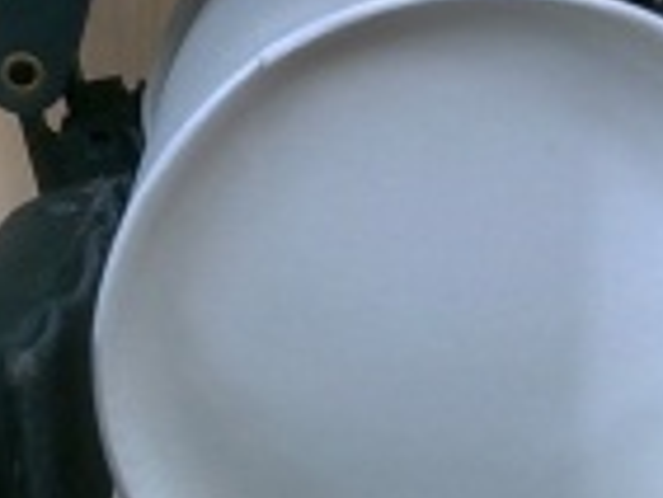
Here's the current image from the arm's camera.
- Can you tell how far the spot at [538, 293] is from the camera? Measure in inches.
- around 2.9 in
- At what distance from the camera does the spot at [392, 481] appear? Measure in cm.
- around 7.5 cm
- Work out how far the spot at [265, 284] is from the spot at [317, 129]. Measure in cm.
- around 1.2 cm
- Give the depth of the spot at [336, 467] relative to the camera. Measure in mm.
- around 75 mm
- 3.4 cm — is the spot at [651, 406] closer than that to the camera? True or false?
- false
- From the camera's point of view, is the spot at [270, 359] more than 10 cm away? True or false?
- false
